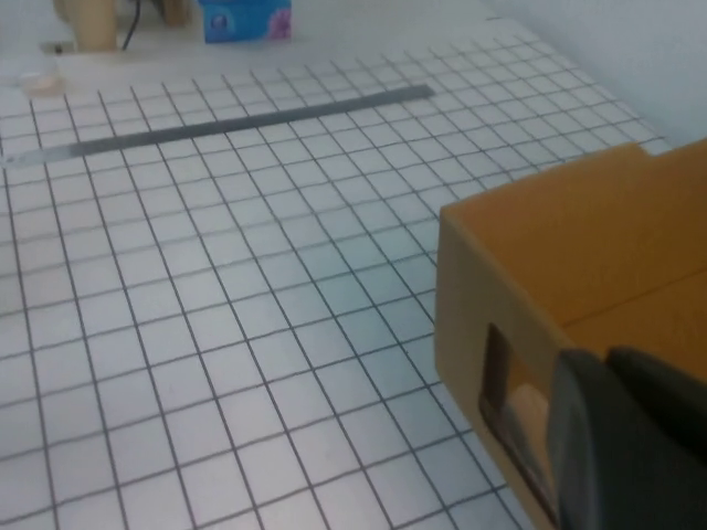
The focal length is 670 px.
### Which is at a greater distance from the camera, the spot at pixel (442, 69) or the metal ruler at pixel (244, 122)?
the spot at pixel (442, 69)

### Of the two, the blue packet at pixel (244, 20) and the grid table at pixel (221, 332), which is closest to the camera?
the grid table

### What is the depth value of the spot at pixel (702, 84)?
815 mm

### For this image, determine the depth of the spot at pixel (643, 27).
882 mm

### Please tell me the depth of the spot at pixel (261, 324) as seen from the camera.
568 mm

### How far off is the metal ruler at pixel (244, 122) from the grid table at pixel (221, 332)?
346 mm

### distance from camera to the spot at pixel (391, 420)?
511 mm

